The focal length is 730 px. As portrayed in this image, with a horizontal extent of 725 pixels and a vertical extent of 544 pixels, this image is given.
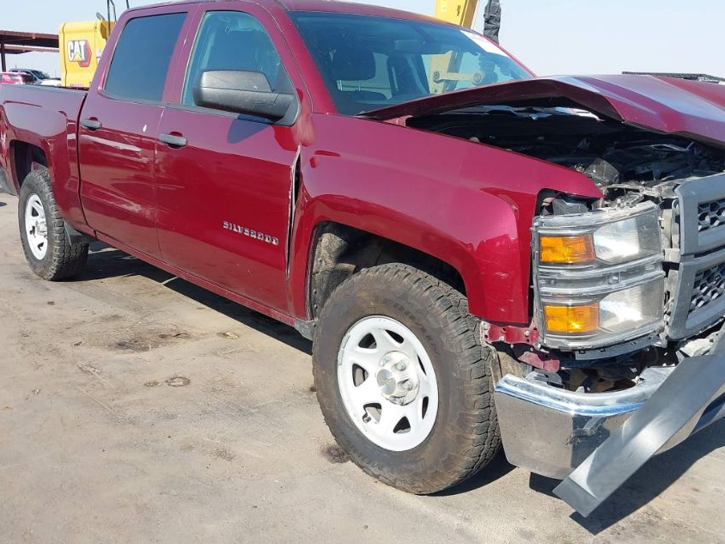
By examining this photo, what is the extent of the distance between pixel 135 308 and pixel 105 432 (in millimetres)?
1834

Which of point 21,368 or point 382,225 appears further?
point 21,368

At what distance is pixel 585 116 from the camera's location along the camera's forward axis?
9.78 feet

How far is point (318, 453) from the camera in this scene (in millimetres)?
3134

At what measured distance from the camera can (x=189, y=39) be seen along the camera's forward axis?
12.8 ft

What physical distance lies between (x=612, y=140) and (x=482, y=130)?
20.9 inches

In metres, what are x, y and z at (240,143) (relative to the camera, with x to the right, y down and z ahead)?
(-0.56, -0.59, 3.33)

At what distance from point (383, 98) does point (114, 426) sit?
1912mm

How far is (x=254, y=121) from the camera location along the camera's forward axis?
3.31 metres

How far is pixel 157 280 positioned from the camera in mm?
5759

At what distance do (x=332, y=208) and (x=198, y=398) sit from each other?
1.35 meters

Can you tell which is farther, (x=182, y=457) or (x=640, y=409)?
(x=182, y=457)

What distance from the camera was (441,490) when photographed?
107 inches

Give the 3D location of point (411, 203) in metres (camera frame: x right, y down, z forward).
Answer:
(0.17, -0.24, 2.55)

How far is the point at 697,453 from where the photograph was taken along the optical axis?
10.6 feet

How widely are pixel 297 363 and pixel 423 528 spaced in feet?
5.40

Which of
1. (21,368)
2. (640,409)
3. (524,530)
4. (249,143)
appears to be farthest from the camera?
(21,368)

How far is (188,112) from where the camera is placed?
3.73 meters

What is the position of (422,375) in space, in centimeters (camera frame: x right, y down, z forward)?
(22, 38, 267)

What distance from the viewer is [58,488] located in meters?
2.84

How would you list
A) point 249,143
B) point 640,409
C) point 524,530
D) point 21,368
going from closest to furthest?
point 640,409 < point 524,530 < point 249,143 < point 21,368

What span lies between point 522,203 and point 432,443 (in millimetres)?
935

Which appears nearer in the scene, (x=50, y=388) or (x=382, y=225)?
(x=382, y=225)
